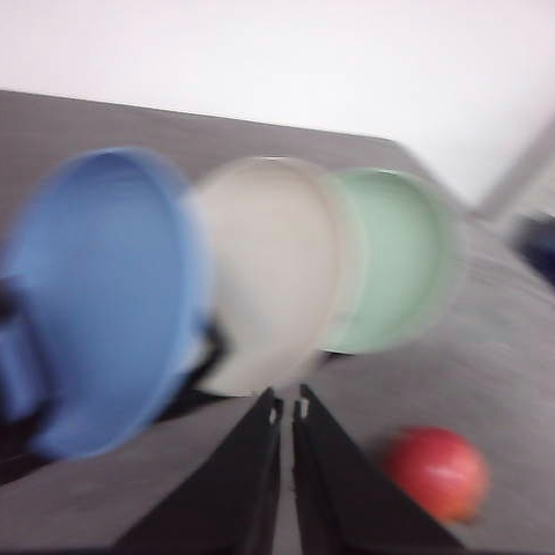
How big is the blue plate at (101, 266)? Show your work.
Real size ≈ 20.7 cm
Edge pixels: (82, 456), (115, 149)
Size in pixels = √((115 - 82)² + (456 - 149)²) = 309 px
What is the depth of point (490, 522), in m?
0.50
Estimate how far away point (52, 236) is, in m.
0.41
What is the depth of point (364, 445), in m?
0.51
